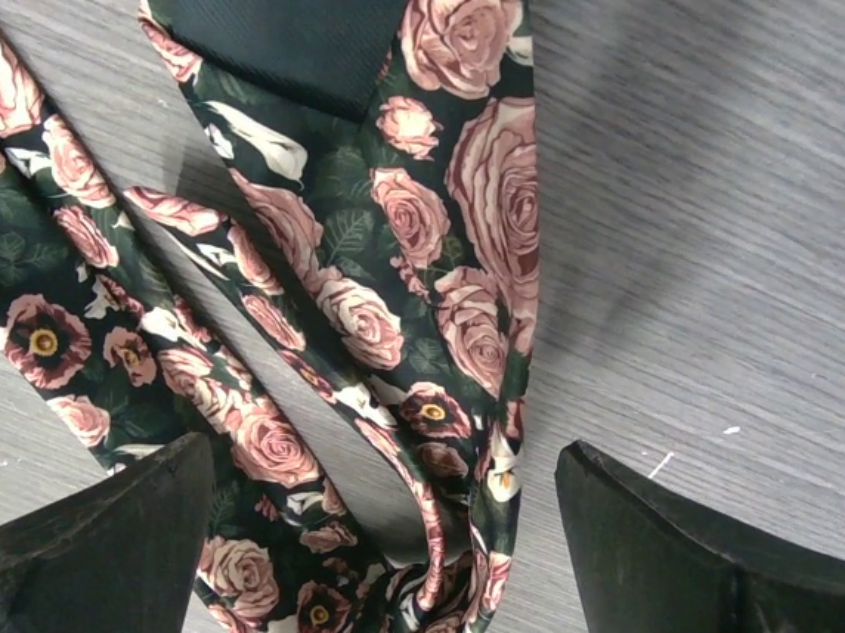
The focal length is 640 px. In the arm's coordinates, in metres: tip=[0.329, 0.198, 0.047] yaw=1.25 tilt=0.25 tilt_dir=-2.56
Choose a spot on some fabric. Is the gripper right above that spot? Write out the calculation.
Fabric: at (383, 284)
Going straight down, the gripper lands at: (404, 364)
Error right in the picture: about -0.006 m
Error up in the picture: about 0.024 m
Picture right, in the arm's axes = (cos(yaw), sin(yaw)) = (cos(1.25), sin(1.25)) = (0.315, 0.949)
Picture up, in the arm's axes = (-sin(yaw), cos(yaw)) = (-0.949, 0.315)
Move = error right * picture right + error up * picture up = -0.006 * (0.315, 0.949) + 0.024 * (-0.949, 0.315) = (-0.025, 0.002) m
Goal = tip + move = (0.329, 0.198) + (-0.025, 0.002) = (0.304, 0.200) m
Distance to move = sqrt((-0.025)^2 + 0.002^2) = 0.025 m
Lined up (within 0.02 m)? 0.025 >= 0.02, so no
